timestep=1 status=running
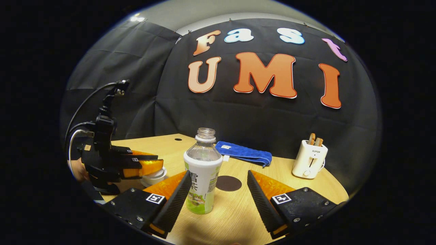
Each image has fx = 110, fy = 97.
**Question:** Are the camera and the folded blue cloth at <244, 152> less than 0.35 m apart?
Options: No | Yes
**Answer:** No

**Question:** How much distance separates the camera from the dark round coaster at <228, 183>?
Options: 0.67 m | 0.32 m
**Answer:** 0.32 m

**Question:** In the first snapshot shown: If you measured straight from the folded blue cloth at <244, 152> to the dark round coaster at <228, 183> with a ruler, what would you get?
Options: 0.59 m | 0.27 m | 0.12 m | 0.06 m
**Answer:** 0.27 m

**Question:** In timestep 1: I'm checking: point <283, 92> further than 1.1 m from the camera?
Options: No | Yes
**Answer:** No

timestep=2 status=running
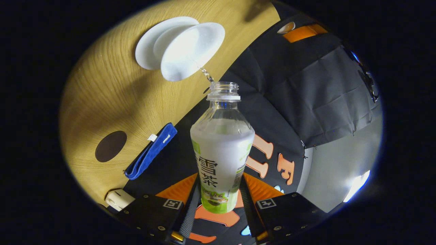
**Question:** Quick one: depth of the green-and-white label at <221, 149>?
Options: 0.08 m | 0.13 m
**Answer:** 0.08 m

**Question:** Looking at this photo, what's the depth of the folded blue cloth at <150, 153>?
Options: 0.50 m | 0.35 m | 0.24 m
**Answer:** 0.35 m

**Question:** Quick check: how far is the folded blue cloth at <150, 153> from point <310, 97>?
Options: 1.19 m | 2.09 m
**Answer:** 1.19 m

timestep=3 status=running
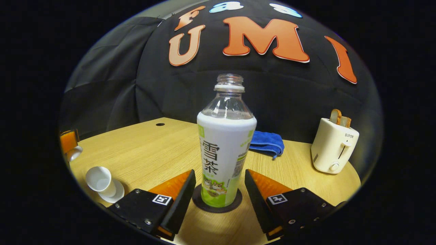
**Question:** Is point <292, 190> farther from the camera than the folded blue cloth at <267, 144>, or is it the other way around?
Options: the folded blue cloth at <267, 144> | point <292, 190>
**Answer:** the folded blue cloth at <267, 144>

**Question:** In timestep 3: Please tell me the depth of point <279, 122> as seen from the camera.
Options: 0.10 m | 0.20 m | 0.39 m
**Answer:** 0.39 m

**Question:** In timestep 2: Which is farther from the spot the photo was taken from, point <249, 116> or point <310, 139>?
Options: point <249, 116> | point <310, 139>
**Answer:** point <310, 139>

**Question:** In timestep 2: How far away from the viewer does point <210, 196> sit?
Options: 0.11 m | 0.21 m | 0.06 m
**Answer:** 0.11 m

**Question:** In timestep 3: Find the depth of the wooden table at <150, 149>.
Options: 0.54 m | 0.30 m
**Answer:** 0.30 m

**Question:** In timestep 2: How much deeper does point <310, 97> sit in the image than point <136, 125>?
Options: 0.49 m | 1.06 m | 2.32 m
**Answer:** 0.49 m

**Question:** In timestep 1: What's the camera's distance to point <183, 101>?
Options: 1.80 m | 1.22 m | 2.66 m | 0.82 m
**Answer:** 0.82 m

